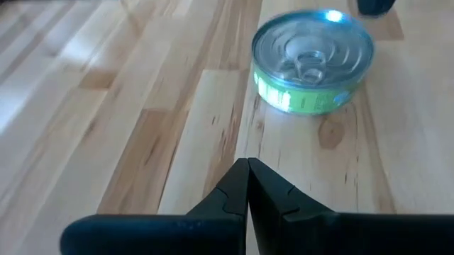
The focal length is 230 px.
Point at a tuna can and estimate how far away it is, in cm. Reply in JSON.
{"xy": [313, 44], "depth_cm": 17.1}
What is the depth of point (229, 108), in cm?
18.8
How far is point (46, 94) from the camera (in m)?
0.229
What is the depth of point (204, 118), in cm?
18.6
